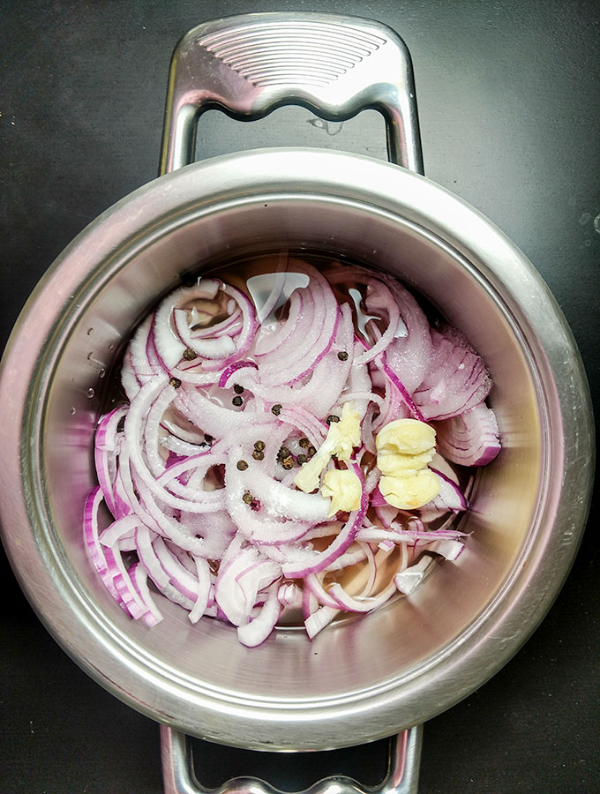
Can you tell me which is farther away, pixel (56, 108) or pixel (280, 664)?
pixel (56, 108)
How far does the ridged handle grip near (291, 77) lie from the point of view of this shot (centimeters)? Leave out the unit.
29.0
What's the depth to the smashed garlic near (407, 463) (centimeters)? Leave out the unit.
30.9
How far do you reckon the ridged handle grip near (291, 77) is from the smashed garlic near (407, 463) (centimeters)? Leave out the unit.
14.1
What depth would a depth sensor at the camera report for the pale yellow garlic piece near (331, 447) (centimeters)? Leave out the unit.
30.7
